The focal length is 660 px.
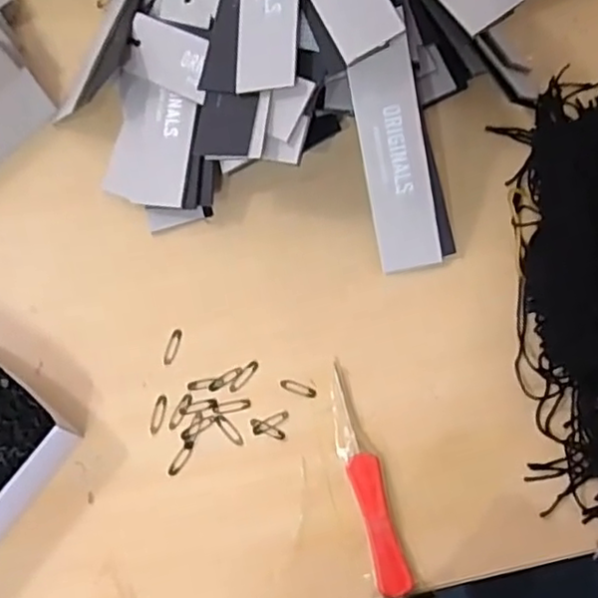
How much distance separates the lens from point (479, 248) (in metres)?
0.348

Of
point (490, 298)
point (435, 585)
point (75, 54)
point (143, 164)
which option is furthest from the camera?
point (75, 54)

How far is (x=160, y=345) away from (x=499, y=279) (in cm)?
18.0

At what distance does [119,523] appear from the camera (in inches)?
12.50

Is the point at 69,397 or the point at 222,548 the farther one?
the point at 69,397

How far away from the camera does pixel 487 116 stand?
0.383m

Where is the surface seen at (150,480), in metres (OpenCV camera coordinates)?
(-0.072, 0.090, 0.322)

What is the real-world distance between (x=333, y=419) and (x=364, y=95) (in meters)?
0.163

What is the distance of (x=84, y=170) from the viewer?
398 mm

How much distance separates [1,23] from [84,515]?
301 mm

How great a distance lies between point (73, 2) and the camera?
1.518 ft

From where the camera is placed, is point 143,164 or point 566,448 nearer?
point 566,448

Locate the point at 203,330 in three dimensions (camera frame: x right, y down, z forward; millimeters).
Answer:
(-49, 17, 349)

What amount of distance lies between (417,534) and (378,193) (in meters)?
0.171

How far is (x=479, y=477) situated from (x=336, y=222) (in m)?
0.155

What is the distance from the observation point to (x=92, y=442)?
13.10 inches

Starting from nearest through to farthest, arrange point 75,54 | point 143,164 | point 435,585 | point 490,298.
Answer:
1. point 435,585
2. point 490,298
3. point 143,164
4. point 75,54

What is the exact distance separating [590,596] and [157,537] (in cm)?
37.0

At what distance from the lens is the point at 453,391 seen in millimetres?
324

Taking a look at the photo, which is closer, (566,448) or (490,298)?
(566,448)

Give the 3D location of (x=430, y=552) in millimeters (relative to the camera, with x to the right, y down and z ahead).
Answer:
(61, 117, 293)

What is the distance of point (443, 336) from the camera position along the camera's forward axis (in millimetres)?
335

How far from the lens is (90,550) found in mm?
314
